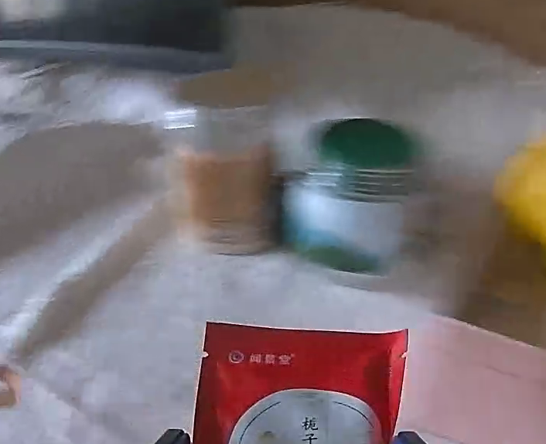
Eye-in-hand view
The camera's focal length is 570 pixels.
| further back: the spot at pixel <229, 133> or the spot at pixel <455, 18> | The spot at pixel <455, 18>. |
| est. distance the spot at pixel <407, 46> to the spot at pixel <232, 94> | 6.5 inches. |
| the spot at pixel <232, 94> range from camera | 13.9 inches. |
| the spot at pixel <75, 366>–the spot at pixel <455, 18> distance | 15.1 inches. |
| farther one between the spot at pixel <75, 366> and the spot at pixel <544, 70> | The spot at pixel <544, 70>. |
